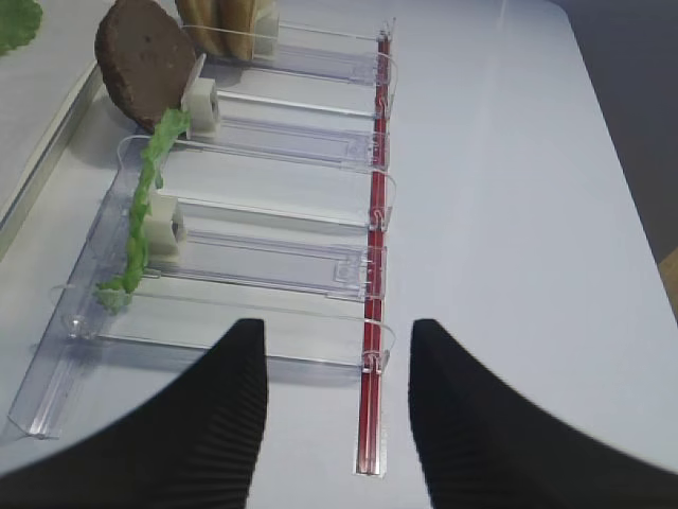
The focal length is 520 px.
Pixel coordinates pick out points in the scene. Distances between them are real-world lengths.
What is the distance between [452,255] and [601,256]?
0.360 ft

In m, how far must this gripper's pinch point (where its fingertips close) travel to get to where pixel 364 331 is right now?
0.20

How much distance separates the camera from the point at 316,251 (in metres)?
0.35

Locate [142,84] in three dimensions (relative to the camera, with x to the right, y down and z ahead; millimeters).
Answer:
(-131, -101, 342)

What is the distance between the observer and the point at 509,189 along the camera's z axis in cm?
40.2

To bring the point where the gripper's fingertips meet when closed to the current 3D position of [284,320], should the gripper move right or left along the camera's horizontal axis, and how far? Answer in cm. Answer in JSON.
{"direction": "left", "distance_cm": 3.5}

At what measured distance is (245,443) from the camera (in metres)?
0.10

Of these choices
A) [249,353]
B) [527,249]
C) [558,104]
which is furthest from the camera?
[558,104]

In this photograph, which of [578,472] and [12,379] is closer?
[578,472]

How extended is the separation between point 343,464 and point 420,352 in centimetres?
18.8

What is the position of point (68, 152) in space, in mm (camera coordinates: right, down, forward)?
(-196, -62, 373)

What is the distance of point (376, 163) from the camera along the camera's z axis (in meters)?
0.40

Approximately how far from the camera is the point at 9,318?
0.29m

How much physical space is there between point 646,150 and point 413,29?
0.34 m

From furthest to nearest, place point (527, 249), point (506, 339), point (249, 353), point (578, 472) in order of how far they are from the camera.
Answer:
point (527, 249), point (506, 339), point (249, 353), point (578, 472)

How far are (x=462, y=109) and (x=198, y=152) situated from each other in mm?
228

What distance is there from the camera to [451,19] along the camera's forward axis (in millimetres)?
538

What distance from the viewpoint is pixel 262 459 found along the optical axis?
0.873 ft

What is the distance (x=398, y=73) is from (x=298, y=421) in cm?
32.4

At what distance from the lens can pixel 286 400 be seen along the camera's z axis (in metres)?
0.28

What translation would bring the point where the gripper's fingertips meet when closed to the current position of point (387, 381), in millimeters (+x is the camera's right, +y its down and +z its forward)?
(26, 57, 176)

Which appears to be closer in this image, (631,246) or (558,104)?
(631,246)

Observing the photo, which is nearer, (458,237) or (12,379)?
(12,379)

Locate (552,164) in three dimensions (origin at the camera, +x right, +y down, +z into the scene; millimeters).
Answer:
(172, -60, 424)

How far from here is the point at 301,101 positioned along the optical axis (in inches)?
17.18

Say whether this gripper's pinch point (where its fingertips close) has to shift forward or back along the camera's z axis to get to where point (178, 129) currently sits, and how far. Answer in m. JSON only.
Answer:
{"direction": "forward", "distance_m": 0.146}

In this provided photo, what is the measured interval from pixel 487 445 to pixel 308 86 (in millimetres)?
416
